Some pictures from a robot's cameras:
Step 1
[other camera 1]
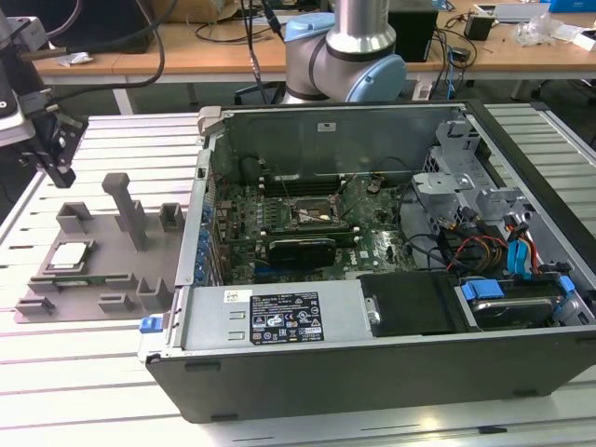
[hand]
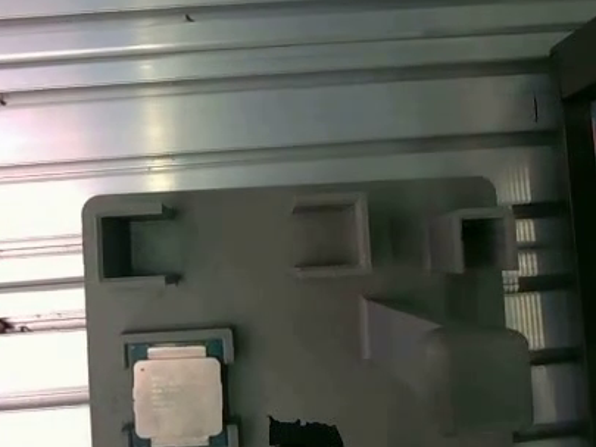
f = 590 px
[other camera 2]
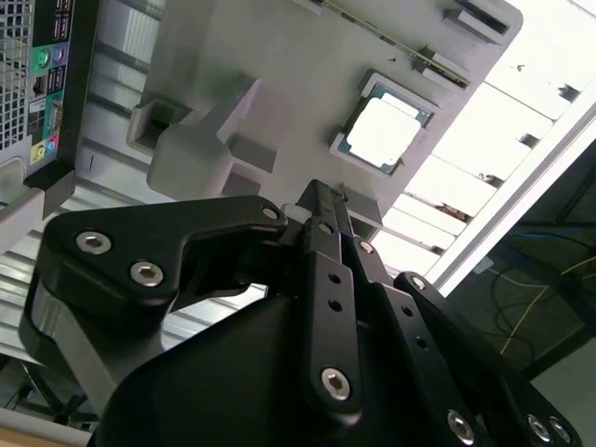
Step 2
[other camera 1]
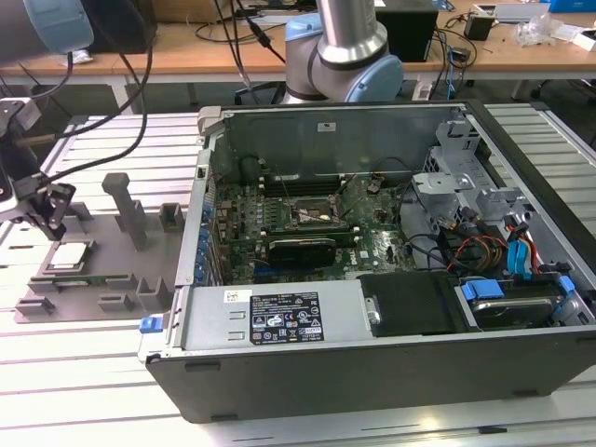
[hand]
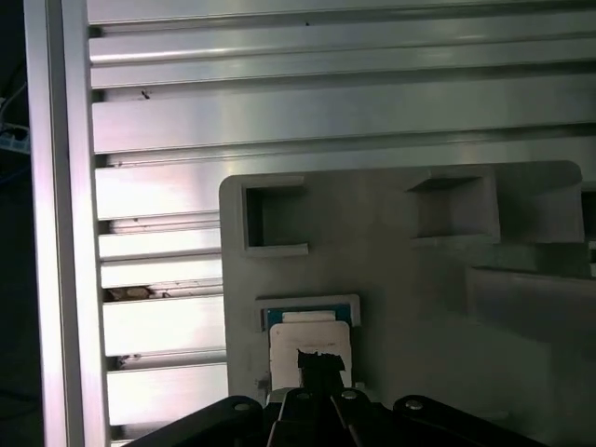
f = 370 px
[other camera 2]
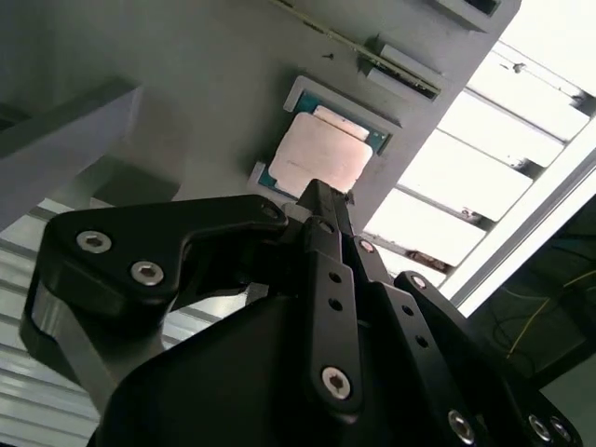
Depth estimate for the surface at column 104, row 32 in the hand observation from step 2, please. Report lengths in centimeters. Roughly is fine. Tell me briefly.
Looks like 22 centimeters.

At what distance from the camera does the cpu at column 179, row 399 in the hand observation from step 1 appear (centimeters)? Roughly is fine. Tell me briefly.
Maybe 28 centimeters.

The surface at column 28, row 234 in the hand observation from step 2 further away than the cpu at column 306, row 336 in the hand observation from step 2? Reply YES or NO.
YES.

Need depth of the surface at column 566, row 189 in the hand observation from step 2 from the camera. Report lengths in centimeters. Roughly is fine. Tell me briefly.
About 18 centimeters.

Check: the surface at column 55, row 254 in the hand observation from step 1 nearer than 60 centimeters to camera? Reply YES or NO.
YES.

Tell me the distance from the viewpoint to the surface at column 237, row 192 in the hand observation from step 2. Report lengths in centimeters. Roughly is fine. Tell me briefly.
Close to 18 centimeters.

